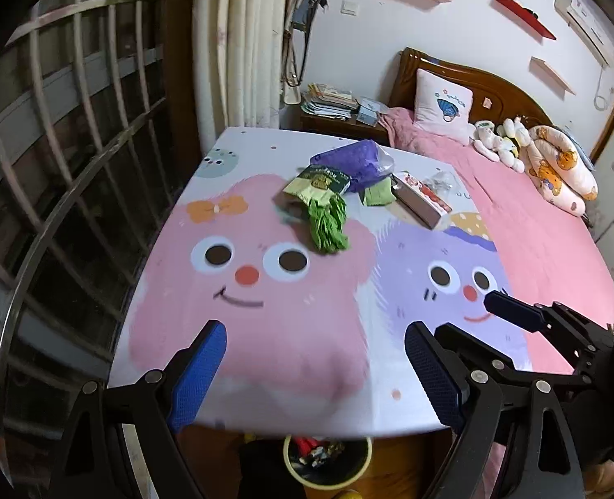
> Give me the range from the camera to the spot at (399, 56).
111.3 cm
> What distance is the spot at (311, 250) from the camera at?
40.1 cm
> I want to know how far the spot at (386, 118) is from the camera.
119.9 cm
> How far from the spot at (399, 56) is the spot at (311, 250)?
146.5 cm
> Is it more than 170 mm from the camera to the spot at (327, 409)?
Yes
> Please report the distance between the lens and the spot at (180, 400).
6.5 cm
